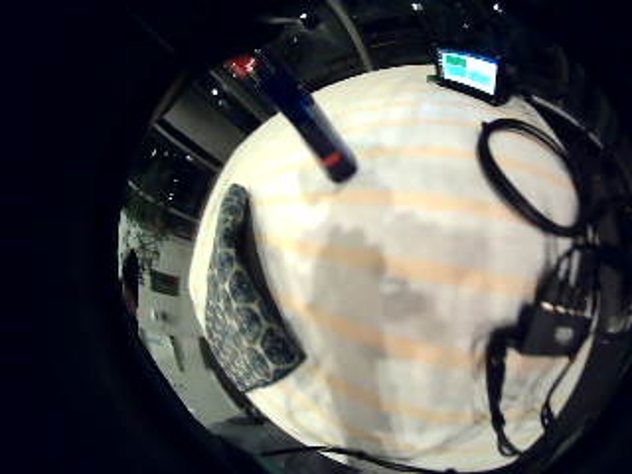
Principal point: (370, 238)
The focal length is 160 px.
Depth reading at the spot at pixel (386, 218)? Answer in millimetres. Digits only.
139

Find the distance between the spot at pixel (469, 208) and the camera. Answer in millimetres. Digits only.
117

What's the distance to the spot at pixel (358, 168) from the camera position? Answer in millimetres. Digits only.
170

